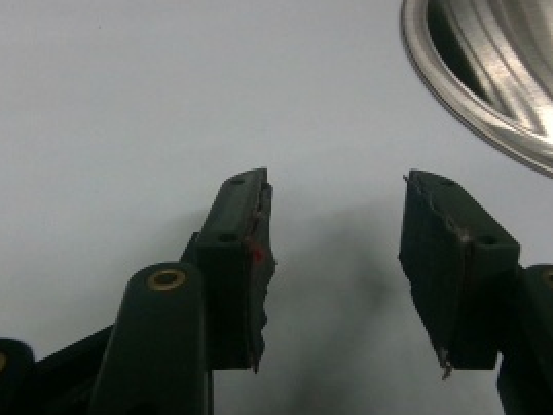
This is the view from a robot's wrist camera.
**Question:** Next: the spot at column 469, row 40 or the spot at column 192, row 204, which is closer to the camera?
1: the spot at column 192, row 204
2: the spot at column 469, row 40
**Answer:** 1

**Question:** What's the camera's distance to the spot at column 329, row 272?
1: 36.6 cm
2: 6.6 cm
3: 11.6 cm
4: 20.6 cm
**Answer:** 3

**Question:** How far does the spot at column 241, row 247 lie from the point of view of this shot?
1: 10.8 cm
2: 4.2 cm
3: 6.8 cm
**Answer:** 3

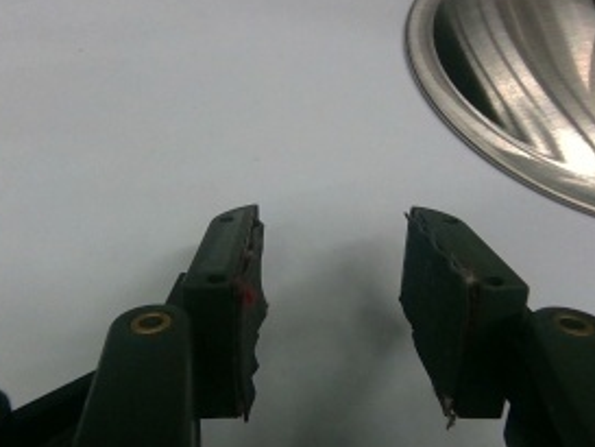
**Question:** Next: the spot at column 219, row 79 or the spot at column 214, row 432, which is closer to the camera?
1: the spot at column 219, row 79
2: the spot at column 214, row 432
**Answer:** 2

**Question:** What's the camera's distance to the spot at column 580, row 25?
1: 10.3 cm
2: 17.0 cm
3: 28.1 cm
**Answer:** 2

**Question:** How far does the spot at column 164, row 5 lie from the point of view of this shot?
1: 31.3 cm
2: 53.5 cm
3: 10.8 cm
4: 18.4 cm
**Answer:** 4

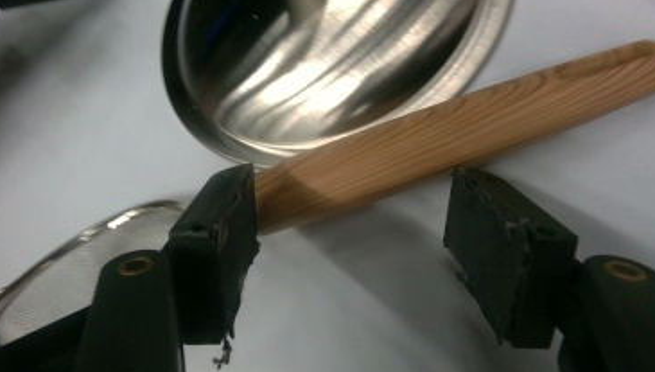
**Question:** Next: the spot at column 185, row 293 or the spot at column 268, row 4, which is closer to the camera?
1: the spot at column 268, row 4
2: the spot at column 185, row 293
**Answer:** 2

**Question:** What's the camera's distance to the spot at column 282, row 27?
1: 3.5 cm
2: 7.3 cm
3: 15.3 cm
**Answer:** 3

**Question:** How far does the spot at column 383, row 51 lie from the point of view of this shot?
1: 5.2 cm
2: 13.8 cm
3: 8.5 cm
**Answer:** 2

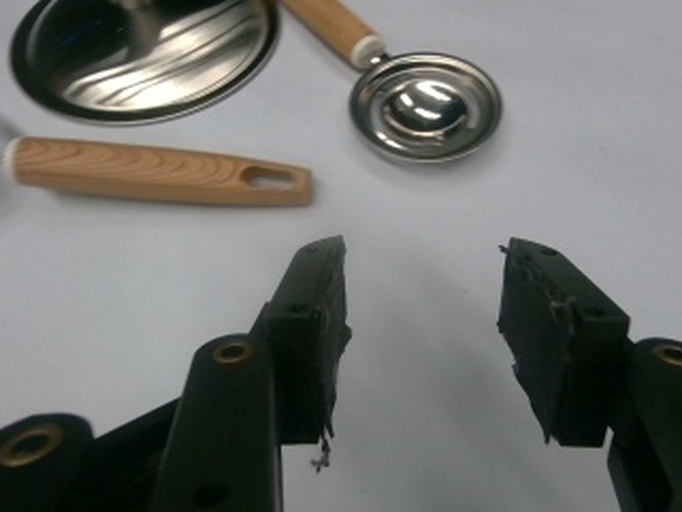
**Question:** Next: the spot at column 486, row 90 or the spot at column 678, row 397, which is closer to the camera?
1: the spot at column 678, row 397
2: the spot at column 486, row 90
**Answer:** 1

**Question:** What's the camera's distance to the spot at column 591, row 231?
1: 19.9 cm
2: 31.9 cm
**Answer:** 1

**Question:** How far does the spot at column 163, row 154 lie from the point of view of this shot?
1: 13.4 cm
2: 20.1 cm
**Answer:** 2

